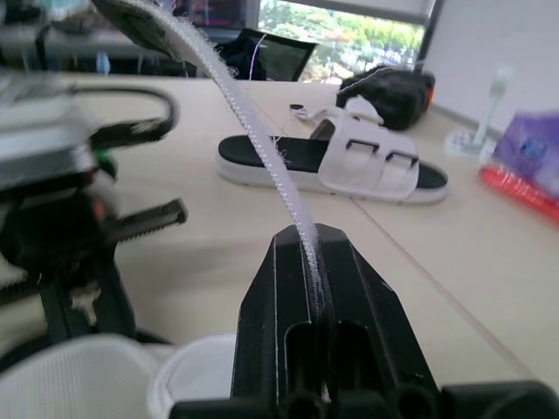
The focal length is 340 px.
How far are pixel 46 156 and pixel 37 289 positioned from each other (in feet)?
0.235

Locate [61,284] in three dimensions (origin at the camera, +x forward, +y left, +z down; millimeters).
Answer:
(156, 103, 33)

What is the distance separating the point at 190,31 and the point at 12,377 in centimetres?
12.4

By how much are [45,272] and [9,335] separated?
56 millimetres

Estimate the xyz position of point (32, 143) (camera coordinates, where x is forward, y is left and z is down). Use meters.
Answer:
(0.117, 0.088, -0.024)

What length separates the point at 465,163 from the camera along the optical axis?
0.491 metres

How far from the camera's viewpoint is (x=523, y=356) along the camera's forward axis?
219 mm

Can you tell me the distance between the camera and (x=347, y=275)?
0.068 m

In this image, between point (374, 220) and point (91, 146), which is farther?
point (374, 220)

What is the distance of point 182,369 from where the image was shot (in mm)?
109

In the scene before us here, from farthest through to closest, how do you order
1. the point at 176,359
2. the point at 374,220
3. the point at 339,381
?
the point at 374,220 → the point at 176,359 → the point at 339,381

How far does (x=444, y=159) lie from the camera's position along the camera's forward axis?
0.501 metres

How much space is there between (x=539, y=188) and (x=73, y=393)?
45.2 centimetres

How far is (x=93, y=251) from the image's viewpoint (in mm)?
162

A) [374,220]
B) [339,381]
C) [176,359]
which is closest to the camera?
[339,381]

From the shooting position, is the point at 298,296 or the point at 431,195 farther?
the point at 431,195

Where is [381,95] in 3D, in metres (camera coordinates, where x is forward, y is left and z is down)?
(0.535, -0.156, -0.185)

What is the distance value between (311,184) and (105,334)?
232 millimetres

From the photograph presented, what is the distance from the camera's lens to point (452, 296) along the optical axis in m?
0.255

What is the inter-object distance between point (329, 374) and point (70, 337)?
13.3cm

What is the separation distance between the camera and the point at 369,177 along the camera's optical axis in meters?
0.331

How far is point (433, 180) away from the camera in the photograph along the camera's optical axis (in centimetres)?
37.1

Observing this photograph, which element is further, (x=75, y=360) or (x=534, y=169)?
(x=534, y=169)
